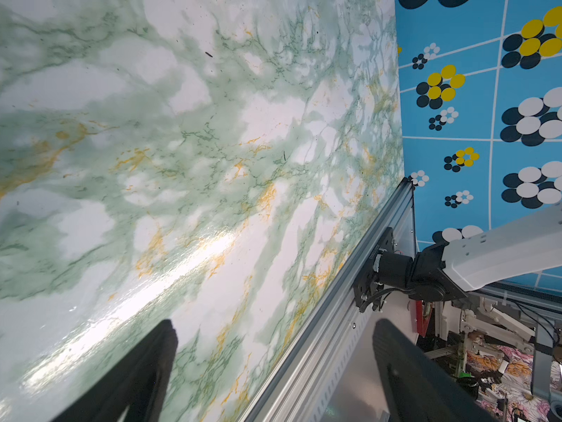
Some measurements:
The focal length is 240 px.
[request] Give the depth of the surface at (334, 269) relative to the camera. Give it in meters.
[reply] 0.392 m
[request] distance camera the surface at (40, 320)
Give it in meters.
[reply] 0.127 m
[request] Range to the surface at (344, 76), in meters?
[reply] 0.363 m
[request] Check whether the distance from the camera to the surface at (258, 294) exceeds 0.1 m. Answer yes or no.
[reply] Yes
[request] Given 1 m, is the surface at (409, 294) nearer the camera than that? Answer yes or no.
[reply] Yes
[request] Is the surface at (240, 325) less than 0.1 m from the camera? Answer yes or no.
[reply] No
